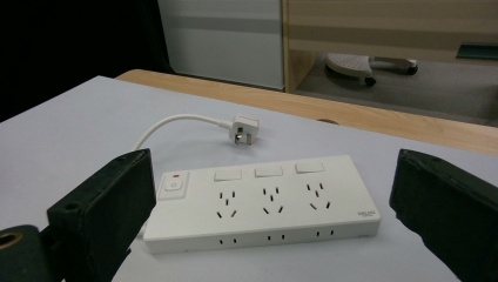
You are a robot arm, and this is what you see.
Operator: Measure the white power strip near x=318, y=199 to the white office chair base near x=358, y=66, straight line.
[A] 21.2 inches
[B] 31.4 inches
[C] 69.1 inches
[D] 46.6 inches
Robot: [C]
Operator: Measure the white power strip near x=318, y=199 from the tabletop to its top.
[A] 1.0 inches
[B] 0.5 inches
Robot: [A]
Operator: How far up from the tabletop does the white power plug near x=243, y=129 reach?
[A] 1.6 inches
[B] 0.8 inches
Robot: [A]
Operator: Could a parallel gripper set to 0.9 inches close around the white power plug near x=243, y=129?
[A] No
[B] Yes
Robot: [A]
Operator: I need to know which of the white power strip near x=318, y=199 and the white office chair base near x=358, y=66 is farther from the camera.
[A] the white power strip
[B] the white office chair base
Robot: [B]
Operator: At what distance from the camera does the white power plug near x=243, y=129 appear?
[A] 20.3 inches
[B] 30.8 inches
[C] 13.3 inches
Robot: [C]
